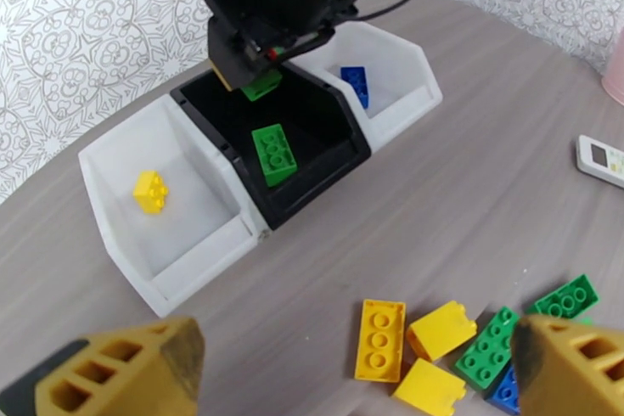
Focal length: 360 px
Determine, in the wrist camera frame, whether the TCP must shift up or down to point straight at the blue brick @ [504, 396]. Use a full sentence.
=> For pointing at the blue brick @ [504, 396], the required shift in the wrist image is down.
How much approach distance remains between the fingertips and the yellow brick @ [434, 335]? In m, please. Round it. Use a full sentence.
=> The forward distance from the fingertips along the tool axis to the yellow brick @ [434, 335] is 0.09 m.
Tell me how far into the scene the black container @ [323, 132] sits, measured from the camera. In m, please. Round it. Use a full sentence.
=> The estimated depth of the black container @ [323, 132] from the camera is 0.37 m.
With respect to the gripper, is the black container @ [323, 132] located on the left or on the right? Use a full sentence.
=> From the hand's current position, the black container @ [323, 132] is to the left.
how much left or right till im lined up with the yellow brick @ [434, 335]
In m, please. Round it. Use a full sentence.
=> The left-right offset of the yellow brick @ [434, 335] with respect to the end effector is 0.06 m right.
